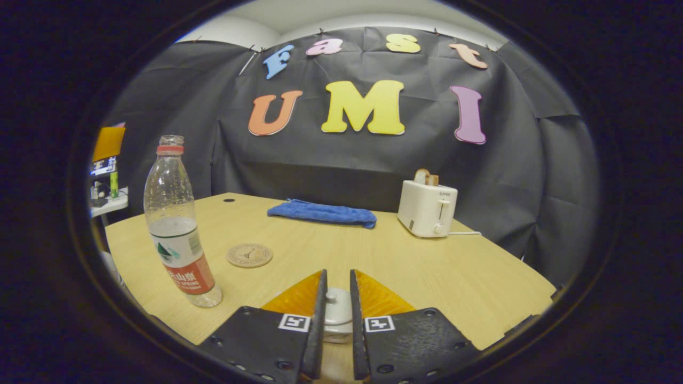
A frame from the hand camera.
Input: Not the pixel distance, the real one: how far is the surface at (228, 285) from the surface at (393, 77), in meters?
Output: The distance is about 0.974 meters.
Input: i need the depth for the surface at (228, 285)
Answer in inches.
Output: That's 6.9 inches.
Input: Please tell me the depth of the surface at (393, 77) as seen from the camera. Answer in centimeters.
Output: The surface at (393, 77) sits about 58.0 centimeters away.
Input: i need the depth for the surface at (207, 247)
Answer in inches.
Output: 10.1 inches from the camera.
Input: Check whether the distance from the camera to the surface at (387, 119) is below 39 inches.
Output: Yep
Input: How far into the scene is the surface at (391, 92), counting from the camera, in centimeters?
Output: Around 59.2 centimeters.
